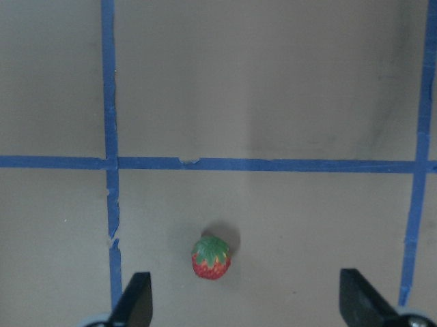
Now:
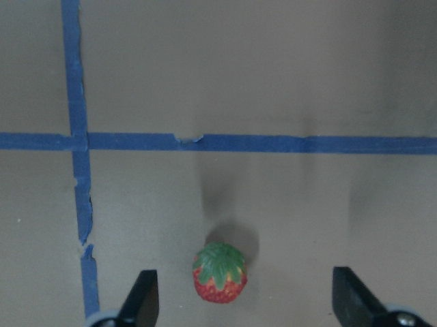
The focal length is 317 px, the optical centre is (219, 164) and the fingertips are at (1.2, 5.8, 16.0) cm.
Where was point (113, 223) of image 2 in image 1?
[134, 222]
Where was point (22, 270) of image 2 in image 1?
[66, 258]
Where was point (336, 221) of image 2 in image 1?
[296, 221]
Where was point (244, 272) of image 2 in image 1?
[228, 256]
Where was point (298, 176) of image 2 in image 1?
[267, 187]
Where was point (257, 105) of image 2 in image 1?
[237, 138]
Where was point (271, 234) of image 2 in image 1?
[249, 231]
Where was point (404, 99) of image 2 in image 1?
[340, 133]
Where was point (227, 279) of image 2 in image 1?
[215, 261]
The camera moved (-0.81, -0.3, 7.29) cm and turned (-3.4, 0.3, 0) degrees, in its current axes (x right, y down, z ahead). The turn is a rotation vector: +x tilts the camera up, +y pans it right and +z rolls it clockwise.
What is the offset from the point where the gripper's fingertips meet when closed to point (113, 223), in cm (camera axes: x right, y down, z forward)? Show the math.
Same point in image 1: (134, 222)
Lens distortion: small
Corrected for the turn = (134, 222) rotated by (3.4, -0.3, 0) degrees = (133, 203)
Shift in x = 133 − 113 = 20 px
Pixels from centre = 133 − 219 = -86 px
Depth = (focal length × move right − pixels from centre × move ahead) ÷ shift = (317 × (-0.81) − (-86) × 7.29) ÷ 20 = (-256.77 − (-626.94)) ÷ 20 = 370.17 ÷ 20 = 18.5 cm
Right of the camera = (x − centre x) × depth ÷ focal length = (113 − 219) × 18.5 ÷ 317 = -6.2 cm
Down from the camera = (y − centre y) × depth ÷ focal length = (223 − 164) × 18.5 ÷ 317 = 3.4 cm
Offset = (right, down, depth) − fingertips = (-6.2, 3.4, 18.5) − (1.2, 5.8, 16.0) = (-7.4, -2.4, 2.5) cm
Between the fingers? no
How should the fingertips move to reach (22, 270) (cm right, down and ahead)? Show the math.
Same point in image 1: (66, 258)
Lens distortion: small
Corrected for the turn = (66, 258) rotated by (3.4, -0.3, 0) degrees = (66, 238)
Shift in x = 66 − 22 = 44 px
Pixels from centre = 66 − 219 = -153 px
Depth = (focal length × move right − pixels from centre × move ahead) ÷ shift = (317 × (-0.81) − (-153) × 7.29) ÷ 44 = (-256.77 − (-1115.37)) ÷ 44 = 858.6 ÷ 44 = 19.5 cm
Right of the camera = (x − centre x) × depth ÷ focal length = (22 − 219) × 19.5 ÷ 317 = -12.1 cm
Down from the camera = (y − centre y) × depth ÷ focal length = (270 − 164) × 19.5 ÷ 317 = 6.5 cm
Offset = (right, down, depth) − fingertips = (-12.1, 6.5, 19.5) − (1.2, 5.8, 16.0) = (-13.3, 0.7, 3.5) cm
Between the fingers? no
